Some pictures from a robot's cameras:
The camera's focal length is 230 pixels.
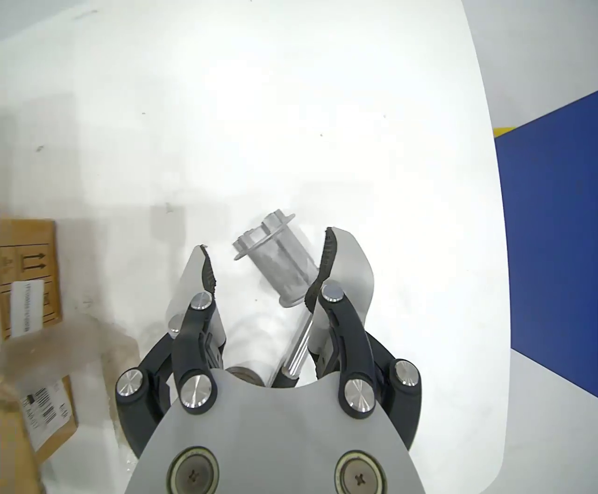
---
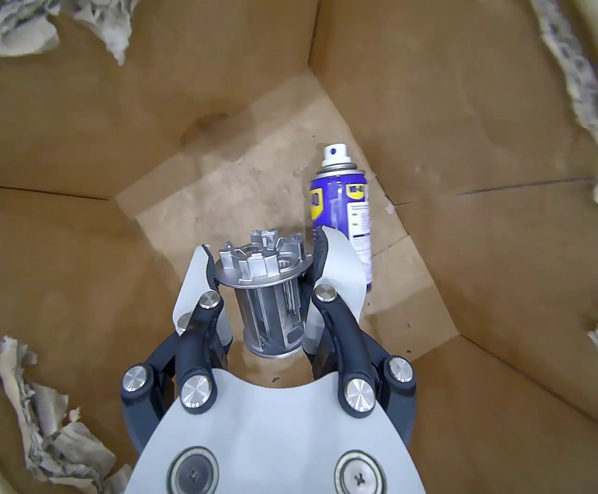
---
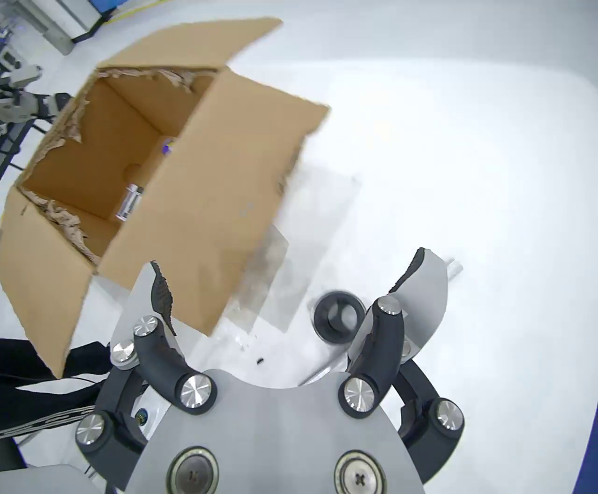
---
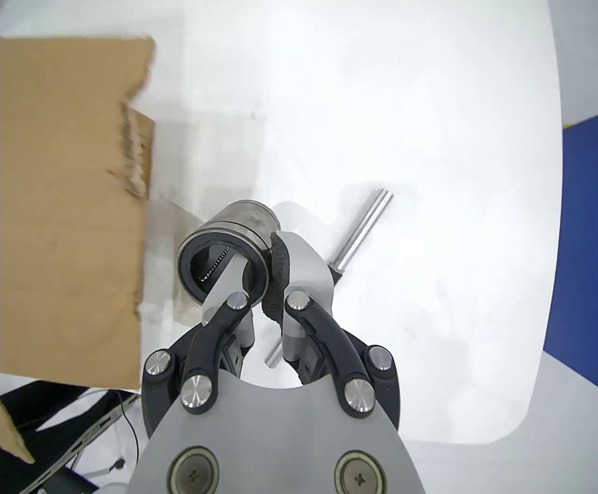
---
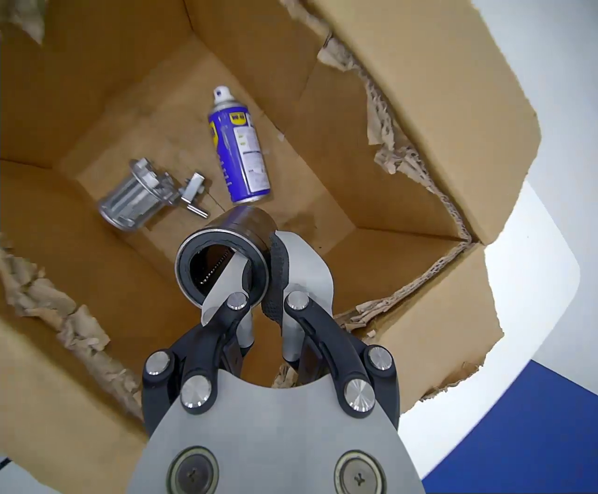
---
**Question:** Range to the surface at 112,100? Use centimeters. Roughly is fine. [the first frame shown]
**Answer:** Around 20 cm.

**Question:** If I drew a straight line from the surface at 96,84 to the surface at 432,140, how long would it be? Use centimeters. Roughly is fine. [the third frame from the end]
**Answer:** Around 53 cm.

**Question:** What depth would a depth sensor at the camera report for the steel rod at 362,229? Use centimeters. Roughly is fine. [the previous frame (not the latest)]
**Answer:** Somewhere near 21 cm.

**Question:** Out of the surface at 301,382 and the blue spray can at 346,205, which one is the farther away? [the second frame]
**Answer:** That would be the surface at 301,382.

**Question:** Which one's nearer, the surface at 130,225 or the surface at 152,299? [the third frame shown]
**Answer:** The surface at 152,299.

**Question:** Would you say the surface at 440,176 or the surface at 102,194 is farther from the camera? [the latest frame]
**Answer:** I'd go with the surface at 102,194.

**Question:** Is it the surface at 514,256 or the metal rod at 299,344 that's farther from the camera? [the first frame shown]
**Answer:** Farther: the surface at 514,256

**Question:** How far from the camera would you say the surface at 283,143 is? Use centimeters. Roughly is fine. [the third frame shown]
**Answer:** Close to 20 cm.

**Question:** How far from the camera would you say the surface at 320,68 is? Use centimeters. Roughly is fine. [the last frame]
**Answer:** Close to 13 cm.

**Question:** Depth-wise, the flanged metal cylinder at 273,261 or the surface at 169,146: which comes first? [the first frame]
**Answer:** I'd say the flanged metal cylinder at 273,261.

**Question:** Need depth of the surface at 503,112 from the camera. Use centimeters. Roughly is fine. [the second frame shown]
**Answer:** Close to 8 cm.

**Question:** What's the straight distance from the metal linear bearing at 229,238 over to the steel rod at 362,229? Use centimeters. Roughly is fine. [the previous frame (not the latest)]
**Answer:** Close to 14 cm.

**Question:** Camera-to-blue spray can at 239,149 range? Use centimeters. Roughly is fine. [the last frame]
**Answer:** Maybe 22 cm.

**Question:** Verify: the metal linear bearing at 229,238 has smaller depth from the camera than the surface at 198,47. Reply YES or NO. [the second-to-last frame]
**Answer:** YES

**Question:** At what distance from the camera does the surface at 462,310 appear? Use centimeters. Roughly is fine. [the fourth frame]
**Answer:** That's 22 cm.

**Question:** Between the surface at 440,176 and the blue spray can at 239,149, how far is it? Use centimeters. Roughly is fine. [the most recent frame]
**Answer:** About 18 cm, straight-line.

